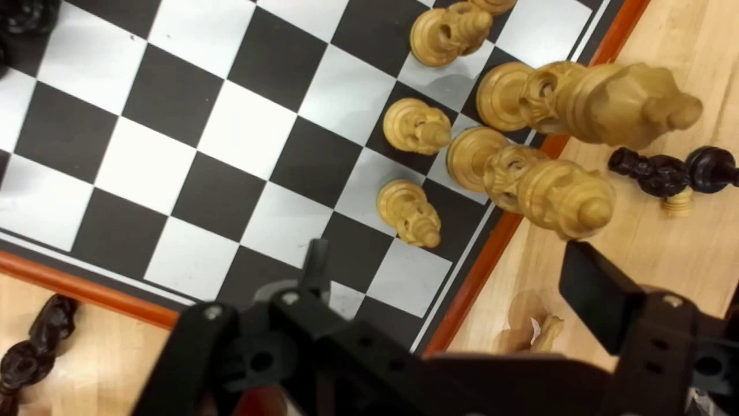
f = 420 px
<question>closer one? point x=494, y=300 / point x=533, y=34</question>
<answer>Point x=533, y=34, it seems.</answer>
<question>Which one is more distant from the lens: point x=281, y=169 or point x=600, y=332?</question>
<answer>Point x=281, y=169 is more distant.</answer>
<question>Depth estimate for point x=234, y=207, please.</question>
<answer>Point x=234, y=207 sits about 23.2 cm away.</answer>
<question>Point x=373, y=256 closer than 10 cm to the lens? Answer yes or no.</question>
<answer>No.</answer>
<question>What distance separates point x=113, y=193 from the camera?</question>
<answer>22.2 cm or so.</answer>
<question>In three-dimensional space, how far apart are point x=234, y=207 and point x=281, y=169?</question>
<answer>About 3.4 cm.</answer>
<question>Any idea how far point x=600, y=332 is from point x=533, y=34?</question>
<answer>About 16.3 cm, straight-line.</answer>
